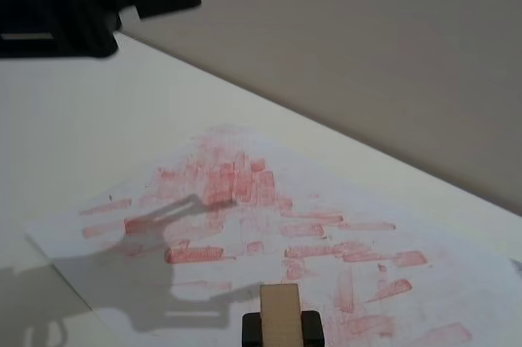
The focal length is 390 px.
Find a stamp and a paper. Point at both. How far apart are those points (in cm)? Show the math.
Stamp: pixel (282, 345), depth: about 15.3 cm
Paper: pixel (282, 236), depth: about 27.7 cm
Difference in the image plane: about 4.0 cm
Depth difference = 27.7 - 15.3 = 12.4 cm
Distance = sqrt(difference in the image plane^2 + depth difference^2) = sqrt(4.0^2 + 12.4^2) = 13.0 cm
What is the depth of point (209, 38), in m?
0.41
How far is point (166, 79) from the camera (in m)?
0.43
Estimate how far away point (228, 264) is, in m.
0.27
